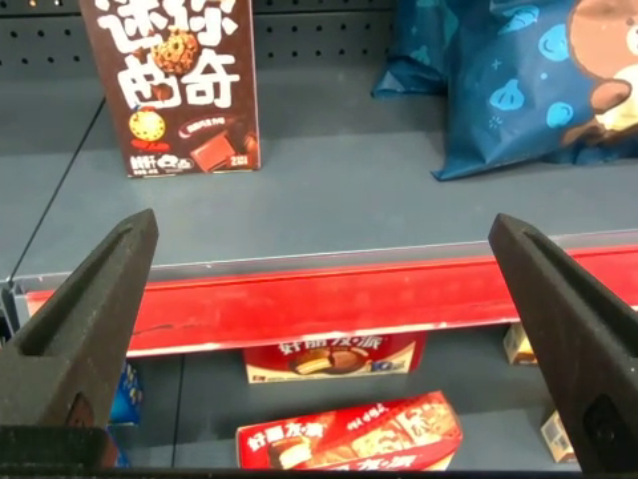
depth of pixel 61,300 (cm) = 8.3
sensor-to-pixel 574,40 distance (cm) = 26.6
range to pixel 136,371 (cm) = 61.5
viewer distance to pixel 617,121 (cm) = 27.9
